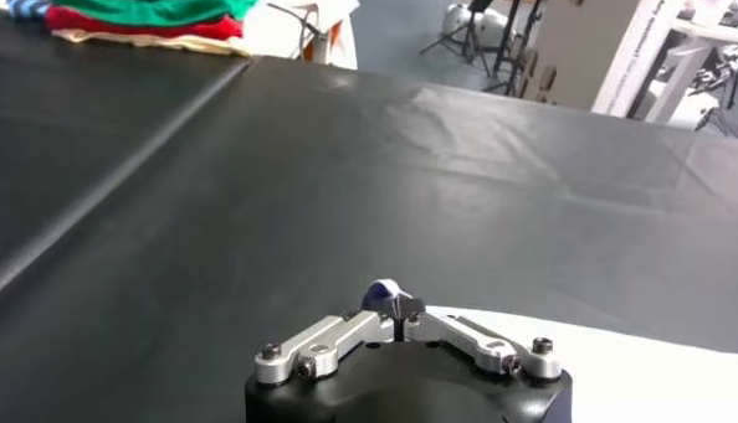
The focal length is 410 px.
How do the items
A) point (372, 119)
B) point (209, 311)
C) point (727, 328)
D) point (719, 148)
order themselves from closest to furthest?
point (209, 311) < point (727, 328) < point (372, 119) < point (719, 148)

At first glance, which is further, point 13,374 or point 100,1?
point 100,1

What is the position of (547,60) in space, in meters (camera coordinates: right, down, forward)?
(0.693, -0.588, 1.554)

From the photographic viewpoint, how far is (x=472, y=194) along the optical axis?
343 mm

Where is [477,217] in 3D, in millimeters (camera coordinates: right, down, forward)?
(85, 5, 318)

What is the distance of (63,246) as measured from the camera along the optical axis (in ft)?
0.810

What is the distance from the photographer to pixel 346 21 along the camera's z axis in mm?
1047

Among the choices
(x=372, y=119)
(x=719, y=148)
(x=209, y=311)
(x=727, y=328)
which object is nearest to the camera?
(x=209, y=311)

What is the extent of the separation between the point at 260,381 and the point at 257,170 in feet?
0.686

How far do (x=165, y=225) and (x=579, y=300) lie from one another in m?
0.276

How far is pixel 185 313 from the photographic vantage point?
8.71 inches

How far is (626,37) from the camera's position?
3.503ft

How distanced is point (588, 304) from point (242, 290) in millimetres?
217

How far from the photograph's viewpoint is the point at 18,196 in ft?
0.906

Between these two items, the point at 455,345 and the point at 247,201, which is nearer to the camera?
the point at 455,345

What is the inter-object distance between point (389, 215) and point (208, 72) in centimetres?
30.4

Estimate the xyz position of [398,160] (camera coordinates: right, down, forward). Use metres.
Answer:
(0.027, -0.046, 0.369)

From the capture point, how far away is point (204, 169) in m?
0.325

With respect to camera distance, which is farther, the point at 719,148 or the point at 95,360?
the point at 719,148

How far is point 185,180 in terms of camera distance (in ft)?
1.021

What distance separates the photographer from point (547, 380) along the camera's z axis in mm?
151

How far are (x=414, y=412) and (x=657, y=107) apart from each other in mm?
1649

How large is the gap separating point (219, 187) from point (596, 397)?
27.6cm
